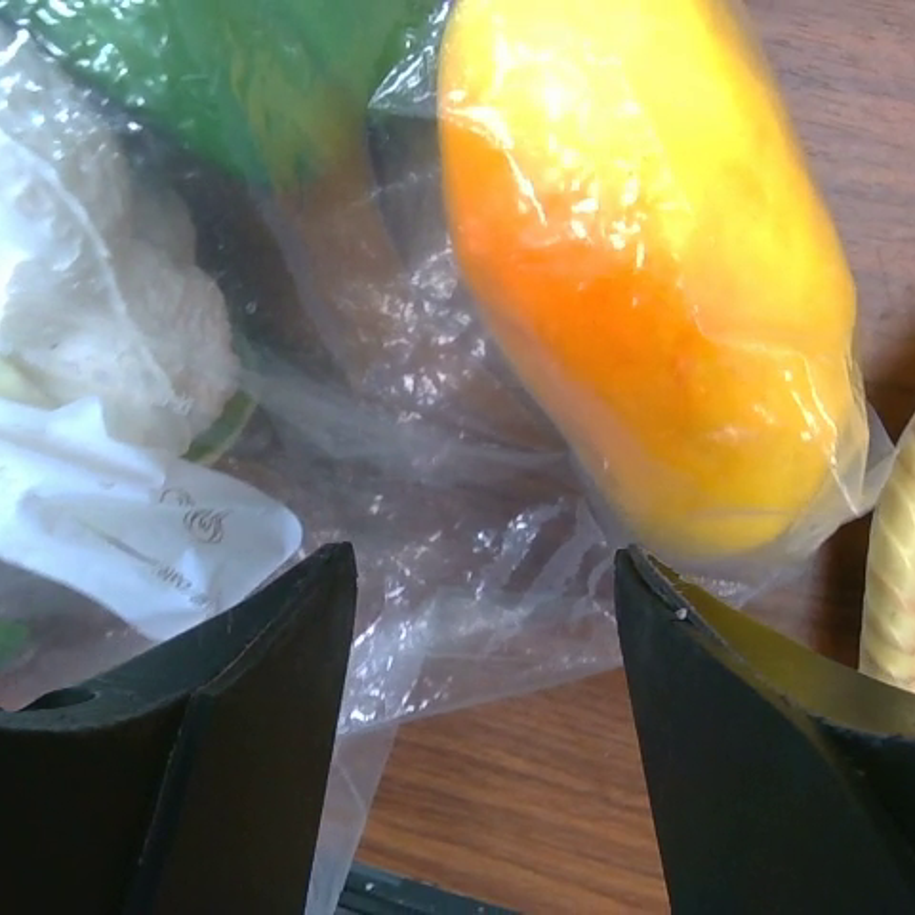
Operator: Should you shift left or right to be lined up with the cauliflower @ (42, 275)?
Robot: Left.
